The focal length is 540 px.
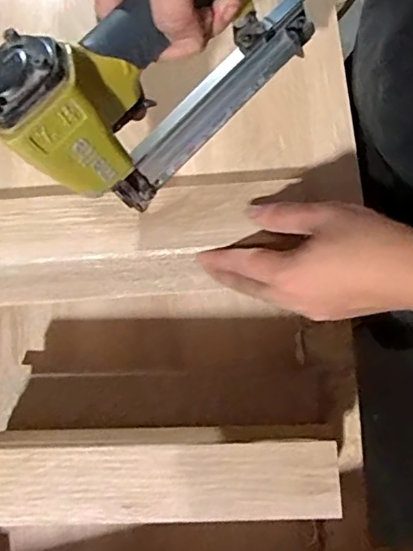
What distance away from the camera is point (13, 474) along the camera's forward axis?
0.444 m

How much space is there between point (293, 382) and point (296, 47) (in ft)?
1.014

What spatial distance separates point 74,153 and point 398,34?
238mm

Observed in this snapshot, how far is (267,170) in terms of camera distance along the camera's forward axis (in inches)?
18.65

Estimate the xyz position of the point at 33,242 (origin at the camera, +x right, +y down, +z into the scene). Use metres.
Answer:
(-0.145, -0.028, 0.461)

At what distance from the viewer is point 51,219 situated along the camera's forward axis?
463 millimetres

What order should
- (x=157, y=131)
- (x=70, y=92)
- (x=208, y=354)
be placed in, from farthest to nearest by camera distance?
(x=208, y=354) > (x=157, y=131) > (x=70, y=92)

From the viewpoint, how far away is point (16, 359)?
0.594 metres

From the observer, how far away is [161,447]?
451 millimetres

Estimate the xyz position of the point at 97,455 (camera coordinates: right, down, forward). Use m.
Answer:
(-0.087, 0.144, 0.449)

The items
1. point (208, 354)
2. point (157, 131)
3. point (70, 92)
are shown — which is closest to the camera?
point (70, 92)

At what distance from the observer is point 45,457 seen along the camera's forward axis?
0.449 m

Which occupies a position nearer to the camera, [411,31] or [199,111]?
[411,31]

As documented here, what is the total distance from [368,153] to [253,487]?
30.1 cm

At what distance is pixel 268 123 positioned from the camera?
489 millimetres

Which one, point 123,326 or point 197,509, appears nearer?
point 197,509

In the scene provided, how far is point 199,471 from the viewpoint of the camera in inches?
17.21

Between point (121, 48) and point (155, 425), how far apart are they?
1.065ft

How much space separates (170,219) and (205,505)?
0.229 meters

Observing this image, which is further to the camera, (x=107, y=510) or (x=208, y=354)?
(x=208, y=354)

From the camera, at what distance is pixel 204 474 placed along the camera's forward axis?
43.6 centimetres

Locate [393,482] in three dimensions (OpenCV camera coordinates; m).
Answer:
(0.457, 0.503, 1.316)

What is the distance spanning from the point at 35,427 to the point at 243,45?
1.248ft
